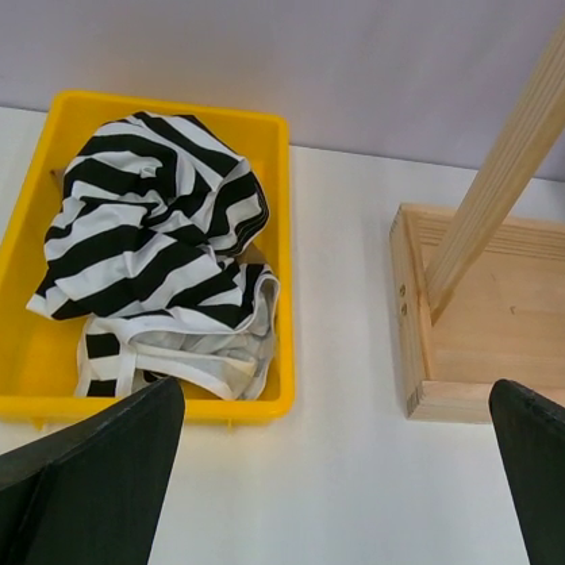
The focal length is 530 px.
(1) From the viewpoint of someone looking out from the camera, is the black-and-white striped garment at column 161, row 214 on their right or left?
Solution: left
(2) Where should a highlight box go to cover the yellow bin at column 14, row 373, left or right?
Solution: left
